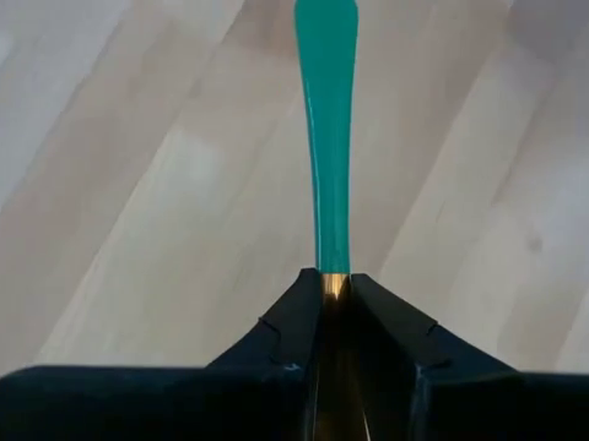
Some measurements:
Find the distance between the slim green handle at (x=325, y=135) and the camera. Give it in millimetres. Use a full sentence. The image puts the slim green handle at (x=325, y=135) at a depth of 119 mm.
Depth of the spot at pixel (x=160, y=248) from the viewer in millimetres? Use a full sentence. The camera sees the spot at pixel (x=160, y=248) at a depth of 201 mm.
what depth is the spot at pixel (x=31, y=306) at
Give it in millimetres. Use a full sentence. The spot at pixel (x=31, y=306) appears at a camera distance of 185 mm.
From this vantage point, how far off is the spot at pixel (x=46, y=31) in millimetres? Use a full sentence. The camera is separated from the spot at pixel (x=46, y=31) by 190 mm.
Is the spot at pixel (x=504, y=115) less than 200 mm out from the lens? no
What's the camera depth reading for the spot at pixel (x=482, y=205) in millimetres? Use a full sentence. By my estimate, the spot at pixel (x=482, y=205) is 253 mm from the camera.
